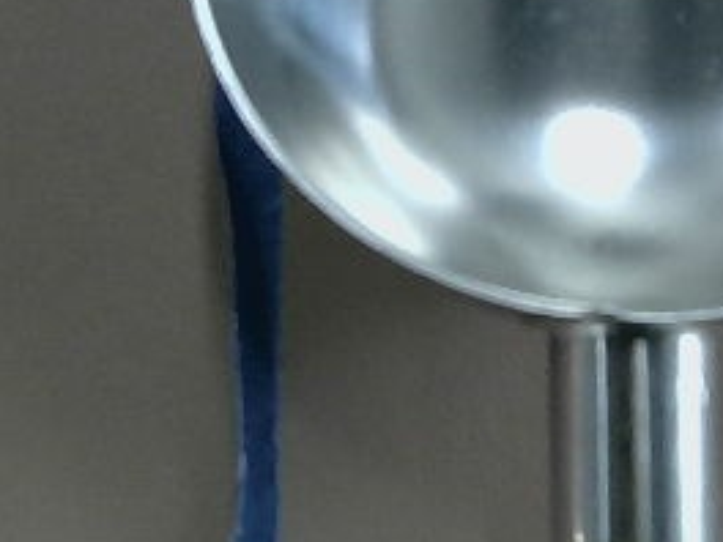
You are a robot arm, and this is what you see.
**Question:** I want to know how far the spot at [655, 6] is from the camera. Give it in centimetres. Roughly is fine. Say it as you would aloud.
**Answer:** fifteen centimetres

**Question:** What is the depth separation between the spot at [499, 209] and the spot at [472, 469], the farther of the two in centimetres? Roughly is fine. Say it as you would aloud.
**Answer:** four centimetres

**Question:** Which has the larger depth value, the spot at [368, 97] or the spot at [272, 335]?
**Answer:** the spot at [272, 335]

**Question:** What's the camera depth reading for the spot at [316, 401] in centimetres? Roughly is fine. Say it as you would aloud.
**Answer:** eighteen centimetres

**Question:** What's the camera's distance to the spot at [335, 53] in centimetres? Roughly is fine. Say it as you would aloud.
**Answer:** fourteen centimetres

